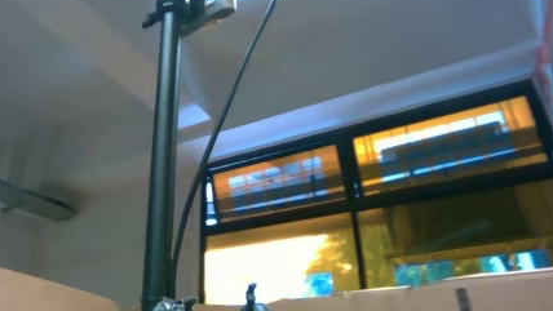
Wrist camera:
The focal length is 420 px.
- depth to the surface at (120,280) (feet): 10.7
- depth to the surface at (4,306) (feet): 3.1
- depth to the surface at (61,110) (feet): 11.4
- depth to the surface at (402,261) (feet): 8.9
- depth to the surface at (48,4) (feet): 6.5
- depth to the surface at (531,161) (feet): 8.7
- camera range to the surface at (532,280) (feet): 2.8
